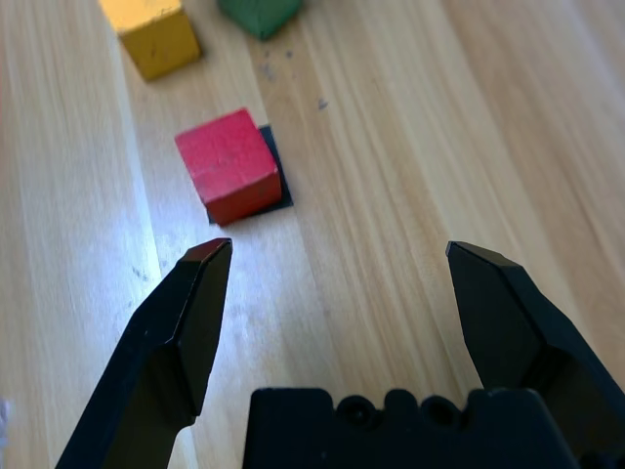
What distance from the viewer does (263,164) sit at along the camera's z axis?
191 millimetres

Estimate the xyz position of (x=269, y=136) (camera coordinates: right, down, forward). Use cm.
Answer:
(-2.3, -6.0, 23.5)

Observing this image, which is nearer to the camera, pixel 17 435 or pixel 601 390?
pixel 601 390

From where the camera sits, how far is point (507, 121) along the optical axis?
0.240m

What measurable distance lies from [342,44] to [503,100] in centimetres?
11.1

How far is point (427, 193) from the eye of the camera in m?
0.225

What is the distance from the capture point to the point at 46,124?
9.23 inches

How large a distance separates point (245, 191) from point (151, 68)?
0.375ft

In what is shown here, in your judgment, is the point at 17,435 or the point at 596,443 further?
the point at 17,435

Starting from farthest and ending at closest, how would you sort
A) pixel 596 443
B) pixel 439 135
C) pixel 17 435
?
1. pixel 439 135
2. pixel 17 435
3. pixel 596 443

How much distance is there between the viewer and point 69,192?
221mm

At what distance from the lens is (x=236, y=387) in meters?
0.192

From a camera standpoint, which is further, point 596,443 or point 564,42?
point 564,42

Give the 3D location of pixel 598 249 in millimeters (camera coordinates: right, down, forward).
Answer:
(164, 9, 215)

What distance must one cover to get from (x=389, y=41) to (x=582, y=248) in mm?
176

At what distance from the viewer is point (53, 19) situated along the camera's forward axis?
25.8 cm

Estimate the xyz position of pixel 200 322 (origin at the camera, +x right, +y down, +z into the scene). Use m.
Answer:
(-0.027, 0.022, 0.096)

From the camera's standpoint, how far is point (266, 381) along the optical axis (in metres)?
0.193

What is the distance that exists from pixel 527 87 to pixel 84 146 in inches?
11.08

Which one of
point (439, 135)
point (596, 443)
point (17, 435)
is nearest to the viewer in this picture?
point (596, 443)

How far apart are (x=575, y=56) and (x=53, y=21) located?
35.3cm

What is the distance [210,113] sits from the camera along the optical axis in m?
0.239

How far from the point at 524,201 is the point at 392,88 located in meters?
0.107
